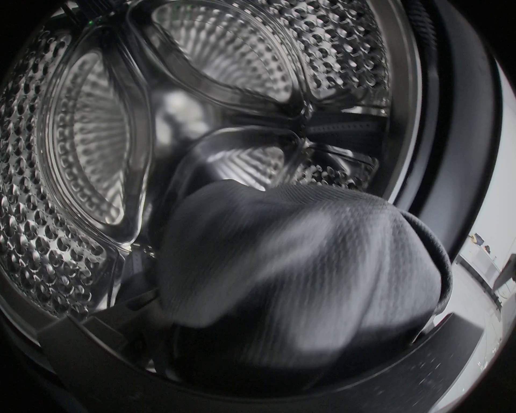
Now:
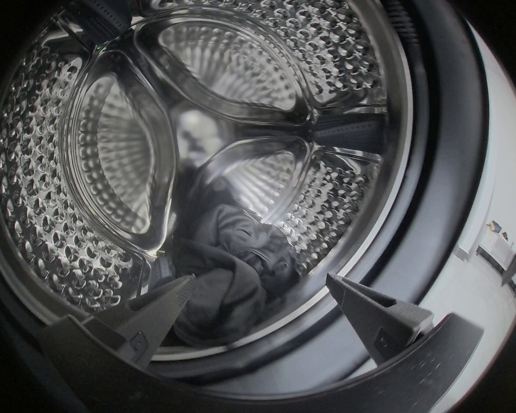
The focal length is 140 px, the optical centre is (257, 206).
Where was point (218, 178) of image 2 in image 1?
[200, 167]
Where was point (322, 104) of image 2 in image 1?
[319, 100]
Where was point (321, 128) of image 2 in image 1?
[315, 124]
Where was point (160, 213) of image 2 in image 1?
[134, 202]
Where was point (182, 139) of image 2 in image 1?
[163, 122]
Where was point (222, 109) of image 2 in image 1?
[212, 93]
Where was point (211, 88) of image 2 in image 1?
[202, 70]
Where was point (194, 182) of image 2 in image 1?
[174, 170]
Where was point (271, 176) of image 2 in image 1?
[257, 170]
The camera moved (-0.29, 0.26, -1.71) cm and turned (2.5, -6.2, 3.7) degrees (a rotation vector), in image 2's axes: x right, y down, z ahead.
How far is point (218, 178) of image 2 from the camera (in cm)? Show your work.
Match in image 1: (200, 167)
Lens distortion: small
Without the rotation = (200, 167) rotated by (-2.5, 6.2, -3.7) degrees = (215, 178)
Parallax in x = 215 - 218 = -3 px, too small to triangulate
Depth by eye ≈ 24.2 cm
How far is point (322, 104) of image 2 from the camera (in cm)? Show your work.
Match in image 1: (319, 100)
Lens distortion: too large to triangulate
Depth by eye ≈ 24.4 cm
